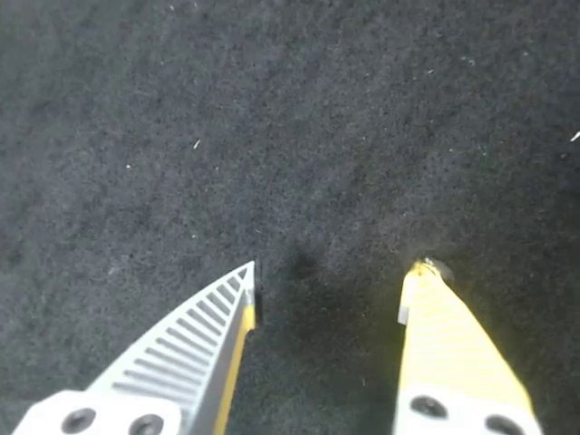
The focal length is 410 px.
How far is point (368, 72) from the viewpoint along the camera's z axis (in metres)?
0.133

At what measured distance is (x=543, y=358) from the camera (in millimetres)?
132

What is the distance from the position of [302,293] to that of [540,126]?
9.2cm

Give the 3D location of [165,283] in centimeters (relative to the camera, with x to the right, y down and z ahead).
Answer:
(-3.9, 2.4, 13.9)

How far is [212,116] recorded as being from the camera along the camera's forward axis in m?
0.137

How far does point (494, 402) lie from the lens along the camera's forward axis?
7.3cm

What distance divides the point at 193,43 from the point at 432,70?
0.078m

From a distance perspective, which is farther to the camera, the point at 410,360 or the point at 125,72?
the point at 125,72

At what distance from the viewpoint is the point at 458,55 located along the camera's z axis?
13.2 centimetres

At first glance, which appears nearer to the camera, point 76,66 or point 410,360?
point 410,360

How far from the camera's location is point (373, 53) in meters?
0.133

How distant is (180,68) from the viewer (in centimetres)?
13.7

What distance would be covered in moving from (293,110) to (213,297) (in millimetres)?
66

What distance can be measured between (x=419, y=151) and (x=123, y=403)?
0.354ft

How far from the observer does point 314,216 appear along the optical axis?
0.135 metres

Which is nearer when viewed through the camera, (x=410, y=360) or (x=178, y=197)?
(x=410, y=360)

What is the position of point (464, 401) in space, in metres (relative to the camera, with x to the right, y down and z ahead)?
(0.033, 0.034, 0.073)

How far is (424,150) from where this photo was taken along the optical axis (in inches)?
5.22

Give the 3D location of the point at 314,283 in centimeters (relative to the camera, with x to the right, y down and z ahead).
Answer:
(1.1, 2.3, 13.6)

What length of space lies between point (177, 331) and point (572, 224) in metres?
0.123
